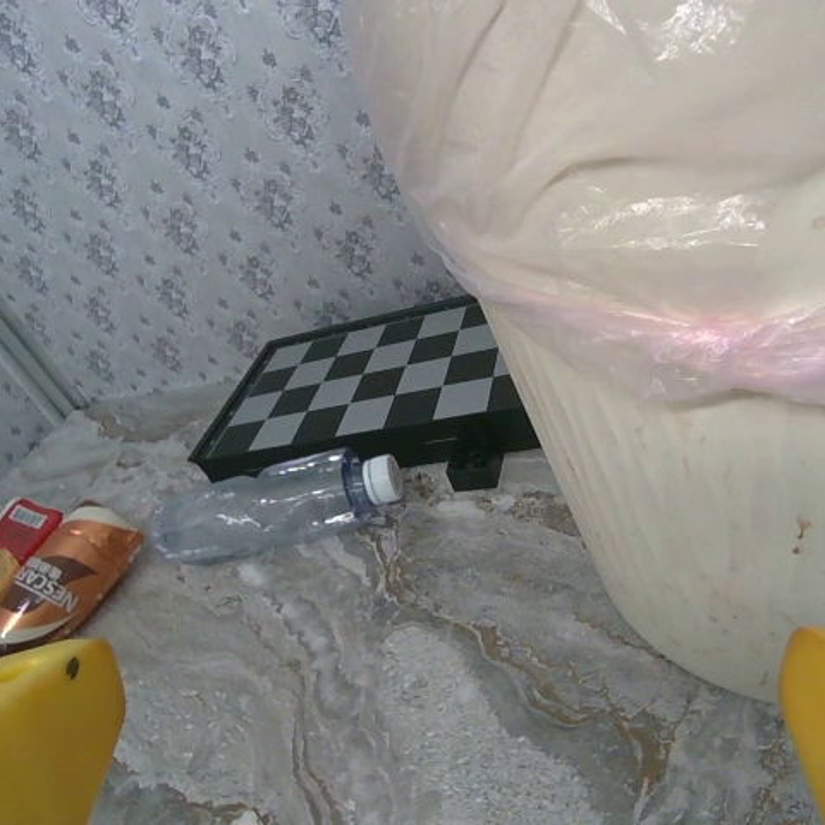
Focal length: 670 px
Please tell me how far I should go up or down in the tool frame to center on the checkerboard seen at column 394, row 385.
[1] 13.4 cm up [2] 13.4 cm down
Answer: [2]
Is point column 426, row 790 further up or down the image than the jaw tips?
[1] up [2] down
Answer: [2]
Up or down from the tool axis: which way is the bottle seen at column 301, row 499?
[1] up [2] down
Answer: [2]
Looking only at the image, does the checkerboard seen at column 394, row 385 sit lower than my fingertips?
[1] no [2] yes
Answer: [1]
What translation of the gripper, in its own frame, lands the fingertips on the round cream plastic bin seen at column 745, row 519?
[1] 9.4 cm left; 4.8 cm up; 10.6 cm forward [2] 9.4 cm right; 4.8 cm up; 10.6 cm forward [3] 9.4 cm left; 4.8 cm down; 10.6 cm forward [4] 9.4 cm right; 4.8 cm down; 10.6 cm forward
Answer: [4]
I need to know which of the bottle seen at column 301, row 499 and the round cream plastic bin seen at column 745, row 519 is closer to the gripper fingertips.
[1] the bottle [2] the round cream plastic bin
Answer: [2]
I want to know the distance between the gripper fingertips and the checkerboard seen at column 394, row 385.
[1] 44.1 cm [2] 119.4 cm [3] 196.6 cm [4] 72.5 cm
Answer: [1]
